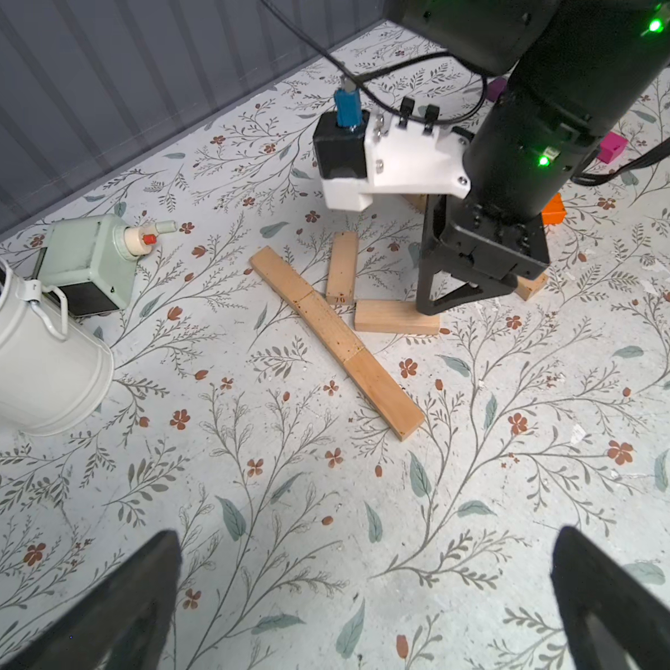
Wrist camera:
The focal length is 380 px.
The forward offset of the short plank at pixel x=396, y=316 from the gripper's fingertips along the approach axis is 24.4 cm.
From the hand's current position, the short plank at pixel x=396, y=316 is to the right.
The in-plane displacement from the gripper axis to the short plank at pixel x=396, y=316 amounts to 2.9 cm to the right and 5.1 cm down.
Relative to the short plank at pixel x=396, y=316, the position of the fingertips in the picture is lower.
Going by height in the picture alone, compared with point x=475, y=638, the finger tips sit higher.
